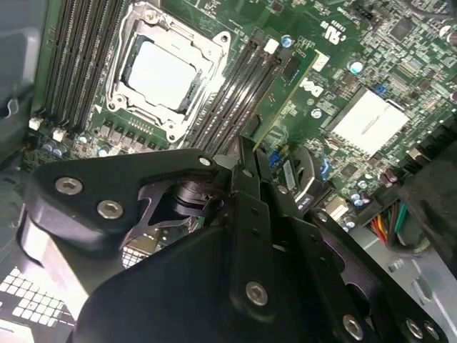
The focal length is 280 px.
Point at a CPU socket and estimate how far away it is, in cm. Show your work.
Position in the image: (166, 68)
Edges: (114, 56), (212, 92)
Size in pixels = √((212 - 114)² + (92 - 56)²) = 104 px
True size ≈ 7.8 cm
Distance from the camera = focal length · true size / size in pixels = 280 · 7.8 / 104 = 21.0 cm
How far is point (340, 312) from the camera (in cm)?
6.7
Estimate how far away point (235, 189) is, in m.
0.107
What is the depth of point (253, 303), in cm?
6.1
